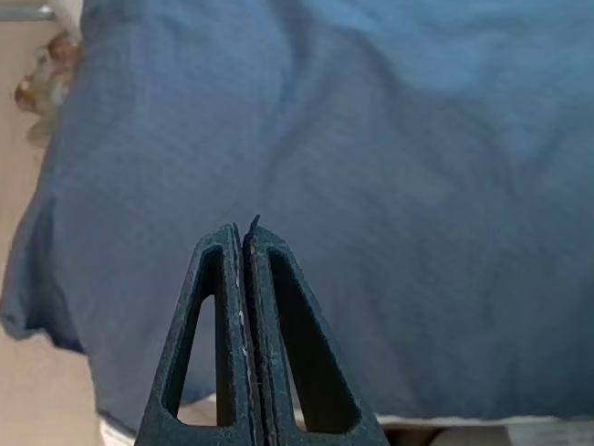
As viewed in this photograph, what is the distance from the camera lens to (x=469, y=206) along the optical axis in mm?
349

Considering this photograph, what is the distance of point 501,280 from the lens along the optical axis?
0.372m

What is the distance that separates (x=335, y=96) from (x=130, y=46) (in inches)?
4.98

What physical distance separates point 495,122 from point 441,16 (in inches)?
3.14

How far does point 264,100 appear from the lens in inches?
13.50

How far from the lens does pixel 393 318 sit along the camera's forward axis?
0.381 metres

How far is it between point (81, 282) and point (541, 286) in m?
0.276

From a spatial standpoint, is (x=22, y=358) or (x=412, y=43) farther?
(x=22, y=358)

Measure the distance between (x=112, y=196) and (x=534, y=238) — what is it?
0.238 meters

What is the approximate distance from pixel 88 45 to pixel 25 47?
0.953 m

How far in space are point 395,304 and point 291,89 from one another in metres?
0.143

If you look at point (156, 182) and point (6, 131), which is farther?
point (6, 131)

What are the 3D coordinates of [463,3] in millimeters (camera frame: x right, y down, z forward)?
(98, -133, 395)

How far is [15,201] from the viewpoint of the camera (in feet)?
3.295

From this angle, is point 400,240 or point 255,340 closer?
point 255,340

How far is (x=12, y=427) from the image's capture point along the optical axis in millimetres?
798

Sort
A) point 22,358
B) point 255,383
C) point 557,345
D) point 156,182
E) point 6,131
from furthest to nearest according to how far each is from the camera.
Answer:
point 6,131
point 22,358
point 557,345
point 156,182
point 255,383

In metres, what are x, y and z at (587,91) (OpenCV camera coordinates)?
(0.157, -0.071, 0.367)

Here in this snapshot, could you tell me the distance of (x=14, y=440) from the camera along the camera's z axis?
31.02 inches

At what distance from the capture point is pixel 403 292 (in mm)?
370

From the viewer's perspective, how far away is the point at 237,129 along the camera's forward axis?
334 millimetres

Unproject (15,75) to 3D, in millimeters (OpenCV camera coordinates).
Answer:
(-571, -304, 1153)

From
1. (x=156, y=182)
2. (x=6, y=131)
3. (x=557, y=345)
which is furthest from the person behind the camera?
(x=6, y=131)
